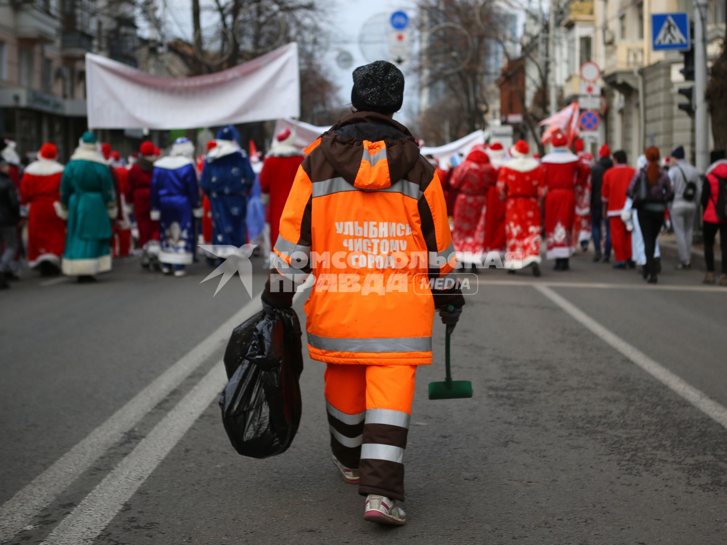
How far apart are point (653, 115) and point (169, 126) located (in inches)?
918

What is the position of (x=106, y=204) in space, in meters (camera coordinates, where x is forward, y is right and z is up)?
(13.18, -3.44, 0.91)

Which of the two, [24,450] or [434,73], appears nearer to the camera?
[24,450]

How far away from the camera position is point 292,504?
4151mm

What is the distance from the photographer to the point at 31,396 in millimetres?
6313

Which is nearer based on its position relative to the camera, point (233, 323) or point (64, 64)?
point (233, 323)

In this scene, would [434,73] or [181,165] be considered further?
[434,73]

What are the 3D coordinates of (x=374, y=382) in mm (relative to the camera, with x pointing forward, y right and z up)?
(3875, 44, -433)

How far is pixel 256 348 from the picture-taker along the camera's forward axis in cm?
400

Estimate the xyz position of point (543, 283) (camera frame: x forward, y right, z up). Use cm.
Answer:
(1341, 244, -15)

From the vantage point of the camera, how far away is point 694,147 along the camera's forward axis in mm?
31198

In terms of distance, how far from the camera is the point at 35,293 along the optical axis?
1221 cm

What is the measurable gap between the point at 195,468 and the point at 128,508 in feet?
2.00

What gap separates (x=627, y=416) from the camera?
5.73m

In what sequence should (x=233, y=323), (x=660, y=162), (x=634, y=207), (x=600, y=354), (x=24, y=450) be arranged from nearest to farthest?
(x=24, y=450)
(x=600, y=354)
(x=233, y=323)
(x=634, y=207)
(x=660, y=162)

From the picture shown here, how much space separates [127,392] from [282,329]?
267 cm

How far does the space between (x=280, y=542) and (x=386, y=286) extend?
106 cm

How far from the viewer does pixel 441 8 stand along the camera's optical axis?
4243cm

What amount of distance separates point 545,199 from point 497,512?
38.3ft

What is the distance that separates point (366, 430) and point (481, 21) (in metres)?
35.7

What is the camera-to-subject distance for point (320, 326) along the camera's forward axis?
3968 mm

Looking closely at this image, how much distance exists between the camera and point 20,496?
13.9 ft

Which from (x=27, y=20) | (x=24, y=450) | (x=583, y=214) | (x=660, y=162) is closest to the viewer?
(x=24, y=450)
